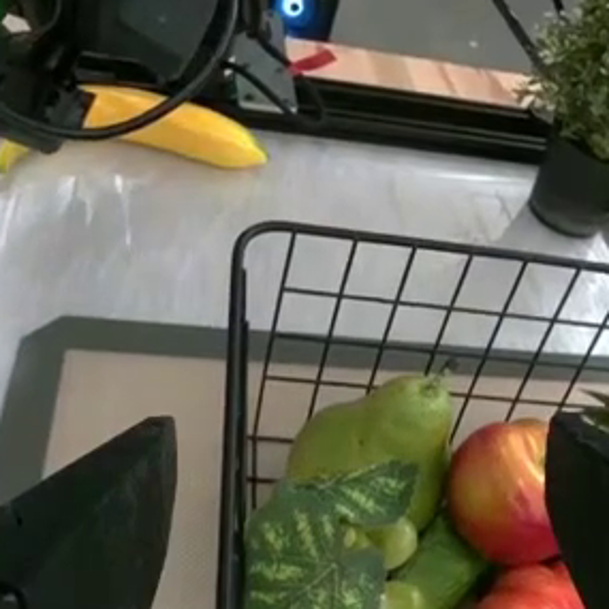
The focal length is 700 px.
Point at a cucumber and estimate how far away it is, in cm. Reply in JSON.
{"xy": [445, 567], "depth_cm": 30.5}
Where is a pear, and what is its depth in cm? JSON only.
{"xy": [392, 426], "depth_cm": 30.0}
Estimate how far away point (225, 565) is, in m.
0.202
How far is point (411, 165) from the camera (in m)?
0.602
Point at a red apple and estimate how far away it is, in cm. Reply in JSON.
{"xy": [496, 479], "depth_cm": 28.9}
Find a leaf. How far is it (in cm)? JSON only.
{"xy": [317, 578], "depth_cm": 21.9}
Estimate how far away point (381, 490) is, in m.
0.231
